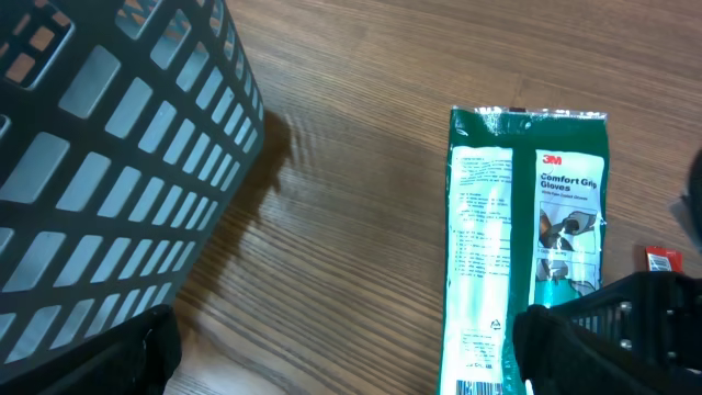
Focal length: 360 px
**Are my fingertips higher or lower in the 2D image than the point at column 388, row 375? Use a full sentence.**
The fingertips are higher in the 2D image.

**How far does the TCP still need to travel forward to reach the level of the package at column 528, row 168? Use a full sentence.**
Measured along the approach axis, the fingertips are short of the package at column 528, row 168 by 8.5 inches.

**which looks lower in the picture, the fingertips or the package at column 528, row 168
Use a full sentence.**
In the picture, the fingertips appear lower than the package at column 528, row 168.

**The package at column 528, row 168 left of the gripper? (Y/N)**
N.

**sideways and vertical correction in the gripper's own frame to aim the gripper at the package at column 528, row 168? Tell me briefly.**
Move 6.0 inches right and 1.6 inches down.

